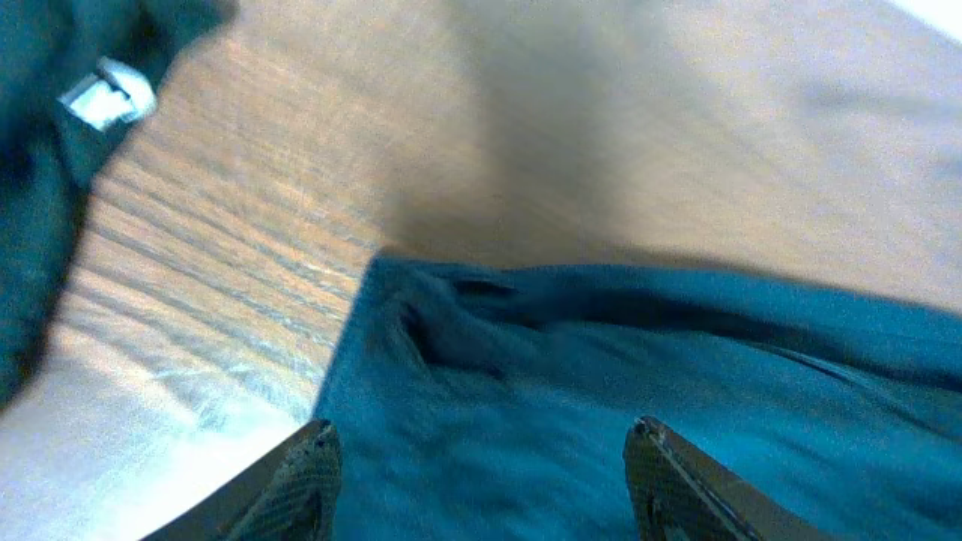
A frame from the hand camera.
Tell me which way, left or right, the TCP should go for the white tag. Tell me briefly. Easy: left.
How much further along its pointing direction must the tool tip go to reach the level of the white tag? Tell me briefly. 11.4 centimeters or so.
In the wrist camera's image, what's the vertical gap between the white tag and the gripper's pointing direction? Tell me briefly. 5.2 centimeters up relative to the gripper axis.
